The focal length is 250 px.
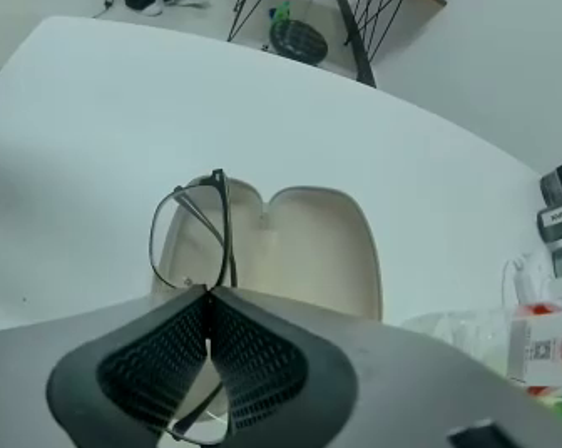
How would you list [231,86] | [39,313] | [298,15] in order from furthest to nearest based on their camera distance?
[298,15], [231,86], [39,313]

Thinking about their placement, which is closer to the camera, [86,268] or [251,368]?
[251,368]

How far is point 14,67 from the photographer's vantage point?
0.138 meters

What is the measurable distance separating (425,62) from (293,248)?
1398 millimetres

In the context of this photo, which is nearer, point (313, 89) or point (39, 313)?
point (39, 313)

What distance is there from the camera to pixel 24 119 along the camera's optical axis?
0.143m

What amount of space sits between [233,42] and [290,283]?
1.485 metres

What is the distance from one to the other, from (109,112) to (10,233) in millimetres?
141

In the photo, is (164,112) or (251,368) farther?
(164,112)

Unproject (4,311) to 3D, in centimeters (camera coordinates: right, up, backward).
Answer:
(-19.8, -8.4, -12.1)

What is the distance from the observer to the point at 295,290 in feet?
0.660

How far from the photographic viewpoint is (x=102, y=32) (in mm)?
191

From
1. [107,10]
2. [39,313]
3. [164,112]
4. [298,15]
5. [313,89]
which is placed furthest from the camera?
[298,15]

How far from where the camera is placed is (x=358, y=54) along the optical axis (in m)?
1.531

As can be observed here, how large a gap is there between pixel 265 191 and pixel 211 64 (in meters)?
0.161

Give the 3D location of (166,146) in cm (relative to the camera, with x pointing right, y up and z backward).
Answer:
(-10.0, 6.7, -20.0)

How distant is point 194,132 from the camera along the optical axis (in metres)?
0.214

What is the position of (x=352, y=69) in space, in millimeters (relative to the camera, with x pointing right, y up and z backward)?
(532, 997, -1528)

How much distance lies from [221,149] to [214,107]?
49 millimetres

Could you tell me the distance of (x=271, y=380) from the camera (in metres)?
0.082

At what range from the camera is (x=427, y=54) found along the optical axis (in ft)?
3.514

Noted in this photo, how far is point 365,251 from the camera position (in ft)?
0.614

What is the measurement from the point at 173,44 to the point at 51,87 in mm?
151
